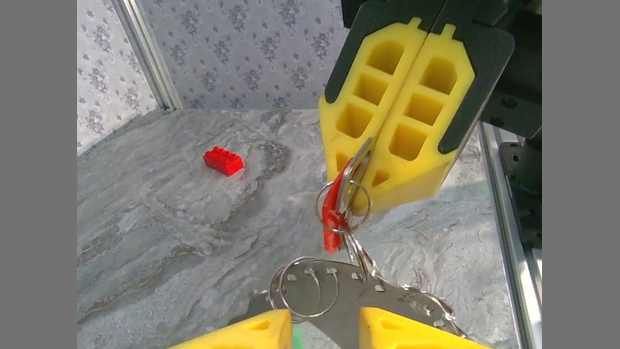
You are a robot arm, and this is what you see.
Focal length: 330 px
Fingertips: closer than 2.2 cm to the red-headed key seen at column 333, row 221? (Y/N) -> N.
